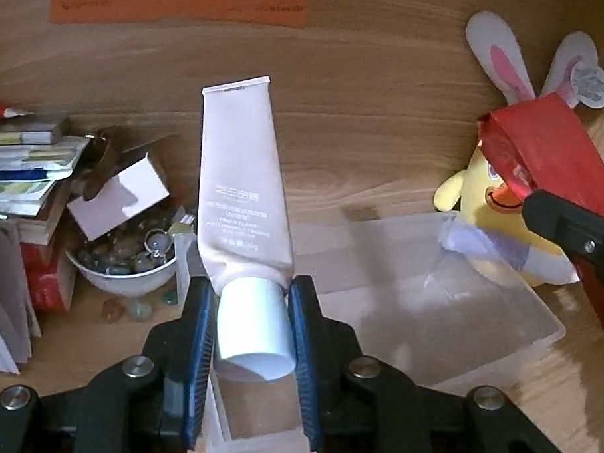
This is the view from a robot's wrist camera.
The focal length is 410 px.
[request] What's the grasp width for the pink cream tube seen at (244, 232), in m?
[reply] 0.030 m
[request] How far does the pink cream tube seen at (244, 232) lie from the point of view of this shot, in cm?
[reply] Roughly 12.7 cm.
